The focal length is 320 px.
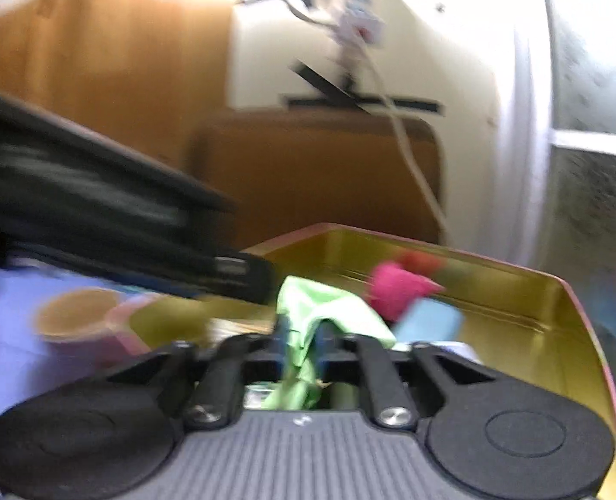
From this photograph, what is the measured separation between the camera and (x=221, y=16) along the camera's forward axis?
0.37 meters

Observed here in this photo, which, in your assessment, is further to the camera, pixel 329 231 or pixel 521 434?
pixel 329 231

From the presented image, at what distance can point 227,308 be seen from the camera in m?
0.26

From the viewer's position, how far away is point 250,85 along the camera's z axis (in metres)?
0.42

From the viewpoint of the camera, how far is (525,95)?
0.38 metres

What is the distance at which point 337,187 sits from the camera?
1.441 ft

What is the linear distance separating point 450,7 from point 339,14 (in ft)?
0.69

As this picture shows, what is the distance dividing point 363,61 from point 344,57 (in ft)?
0.09

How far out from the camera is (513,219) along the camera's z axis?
0.45 m

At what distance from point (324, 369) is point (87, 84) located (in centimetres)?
57.6

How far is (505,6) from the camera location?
0.34 meters

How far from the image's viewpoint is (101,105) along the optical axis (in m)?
0.41

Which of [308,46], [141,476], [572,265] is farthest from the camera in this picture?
[308,46]

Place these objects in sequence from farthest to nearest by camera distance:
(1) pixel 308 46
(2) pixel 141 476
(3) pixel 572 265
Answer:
(1) pixel 308 46 > (3) pixel 572 265 > (2) pixel 141 476

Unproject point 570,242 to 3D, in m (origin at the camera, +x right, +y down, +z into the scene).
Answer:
(0.357, -0.008, 0.328)

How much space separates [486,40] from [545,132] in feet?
0.61

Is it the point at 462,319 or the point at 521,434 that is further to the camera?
the point at 462,319

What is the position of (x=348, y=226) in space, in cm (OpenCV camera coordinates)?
(5.3, -3.1, 42.5)

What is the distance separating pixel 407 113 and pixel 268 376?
0.45 m

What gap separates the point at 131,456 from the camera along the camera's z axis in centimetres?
4.1

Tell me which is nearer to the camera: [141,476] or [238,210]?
[141,476]

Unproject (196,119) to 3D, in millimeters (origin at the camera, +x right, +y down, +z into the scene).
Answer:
(-164, -194, 430)

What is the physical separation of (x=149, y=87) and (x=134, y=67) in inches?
1.85
